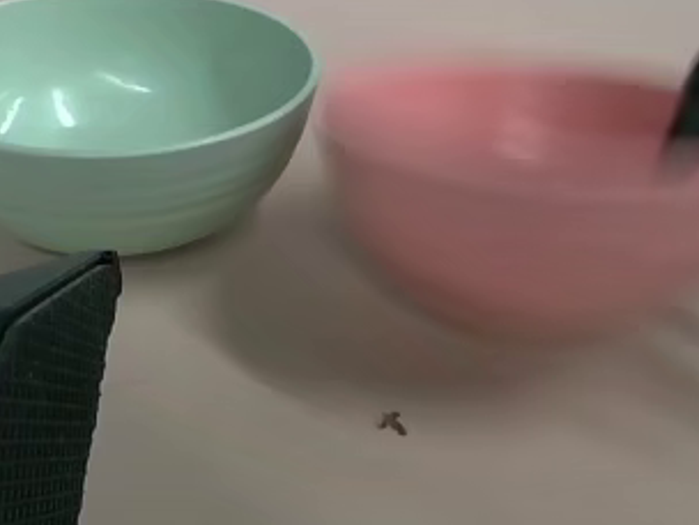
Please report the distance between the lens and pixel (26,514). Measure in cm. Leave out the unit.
7.6
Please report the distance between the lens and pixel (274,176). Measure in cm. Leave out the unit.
29.0
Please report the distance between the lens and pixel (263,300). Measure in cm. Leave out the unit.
28.1
